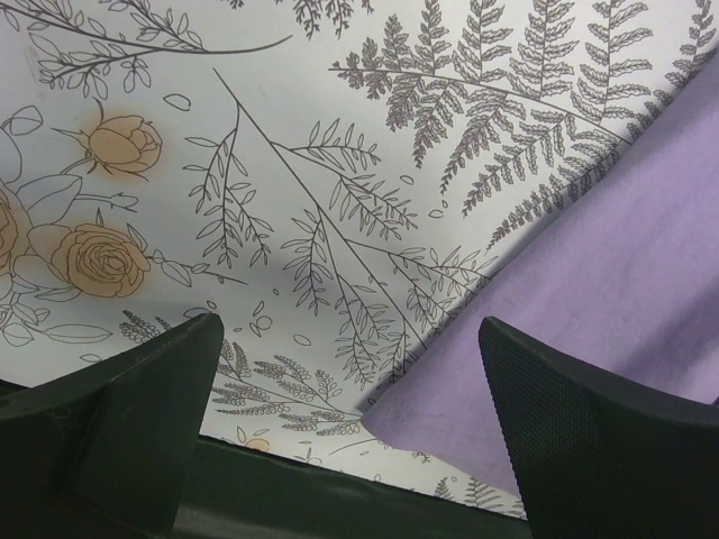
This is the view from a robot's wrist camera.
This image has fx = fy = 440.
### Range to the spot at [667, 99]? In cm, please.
14.4 centimetres

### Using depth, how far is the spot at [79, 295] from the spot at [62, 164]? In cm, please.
4.4 centimetres

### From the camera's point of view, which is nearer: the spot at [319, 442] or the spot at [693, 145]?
The spot at [693, 145]

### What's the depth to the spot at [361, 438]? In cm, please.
20.3 centimetres

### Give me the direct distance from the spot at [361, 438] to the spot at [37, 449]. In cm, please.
15.6 centimetres

